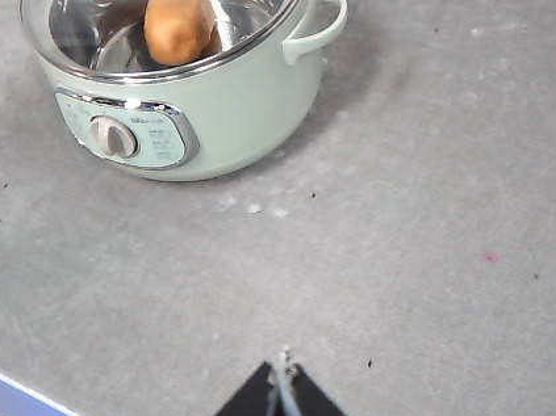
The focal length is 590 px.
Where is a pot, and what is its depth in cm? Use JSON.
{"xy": [182, 72], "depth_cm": 43.0}
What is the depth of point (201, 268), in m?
0.502
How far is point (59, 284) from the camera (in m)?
0.510
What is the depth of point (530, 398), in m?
0.416
